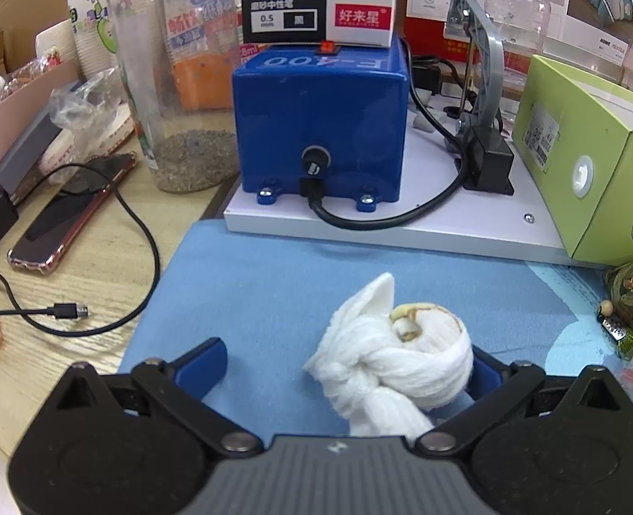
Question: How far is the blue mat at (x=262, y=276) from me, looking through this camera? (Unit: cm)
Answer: 18.4 cm

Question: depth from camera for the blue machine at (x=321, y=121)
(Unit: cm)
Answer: 17.2 cm

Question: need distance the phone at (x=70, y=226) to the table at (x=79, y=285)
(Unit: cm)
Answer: 6.6 cm

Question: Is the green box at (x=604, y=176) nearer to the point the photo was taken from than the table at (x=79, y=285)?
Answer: Yes

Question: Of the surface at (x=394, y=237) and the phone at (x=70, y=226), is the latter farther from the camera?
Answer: Yes

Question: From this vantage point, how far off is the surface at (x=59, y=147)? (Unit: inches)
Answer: 10.8 in

